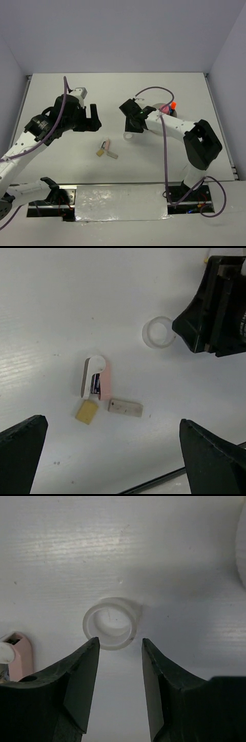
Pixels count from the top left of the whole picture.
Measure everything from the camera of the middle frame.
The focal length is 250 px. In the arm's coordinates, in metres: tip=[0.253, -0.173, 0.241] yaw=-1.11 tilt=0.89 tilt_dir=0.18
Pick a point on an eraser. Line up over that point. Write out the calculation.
Eraser: pixel (87, 411)
Where the gripper would land: (67, 399)
Error right in the image ~ 0.027 m
Error up in the image ~ -0.017 m
Image right, in the arm's axes = (cos(yaw), sin(yaw)) = (cos(-1.11), sin(-1.11)) = (0.445, -0.896)
Image up, in the arm's axes = (-sin(yaw), cos(yaw)) = (0.896, 0.445)
Move = error right * image right + error up * image up = 0.027 * (0.445, -0.896) + (-0.017) * (0.896, 0.445) = (-0.003, -0.032) m
Target = tip + move = (0.253, -0.173) + (-0.003, -0.032) = (0.250, -0.205) m
Length of the move = sqrt((-0.003)**2 + (-0.032)**2) = 0.032 m
Lined up to begin with (within 0.02 m)? 0.032 >= 0.02, so no
